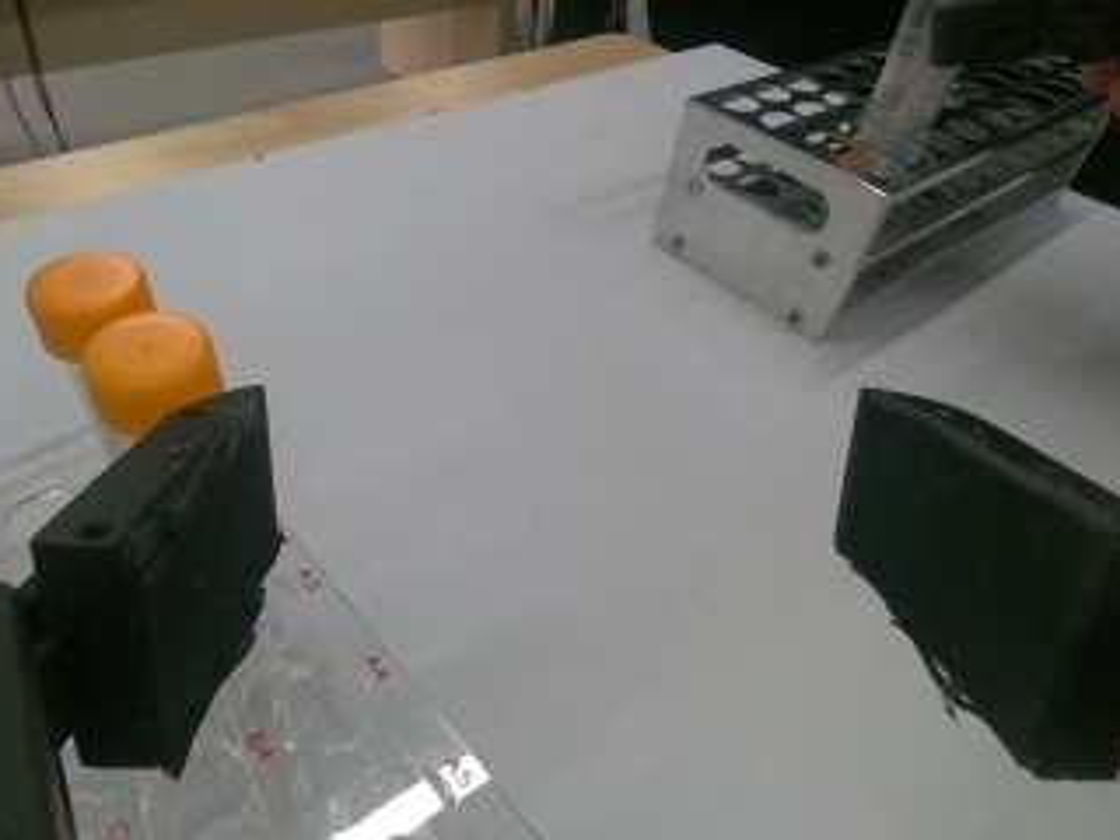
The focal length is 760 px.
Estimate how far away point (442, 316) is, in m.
0.33
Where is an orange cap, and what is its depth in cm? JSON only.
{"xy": [89, 288], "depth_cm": 13.6}
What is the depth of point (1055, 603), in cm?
6.7
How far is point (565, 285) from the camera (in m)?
0.36
